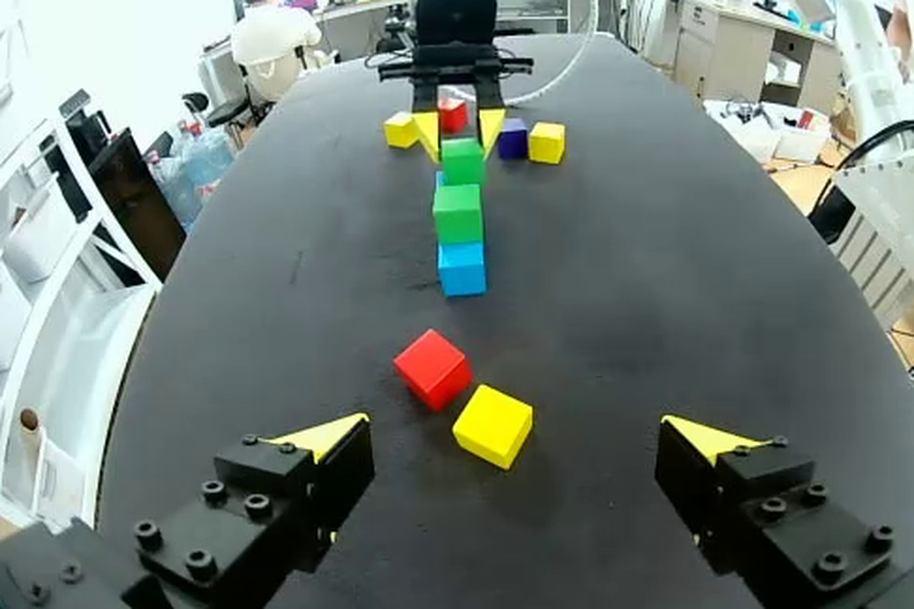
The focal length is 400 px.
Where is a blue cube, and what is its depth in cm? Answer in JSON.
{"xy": [459, 260], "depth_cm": 26.5}
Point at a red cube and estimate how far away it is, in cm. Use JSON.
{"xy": [433, 367], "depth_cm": 21.5}
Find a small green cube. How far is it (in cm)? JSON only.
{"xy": [463, 156], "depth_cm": 27.4}
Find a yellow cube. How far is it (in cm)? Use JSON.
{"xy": [491, 427], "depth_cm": 19.1}
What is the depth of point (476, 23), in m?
0.29
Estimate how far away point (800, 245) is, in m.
0.31
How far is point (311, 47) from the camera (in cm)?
167.8
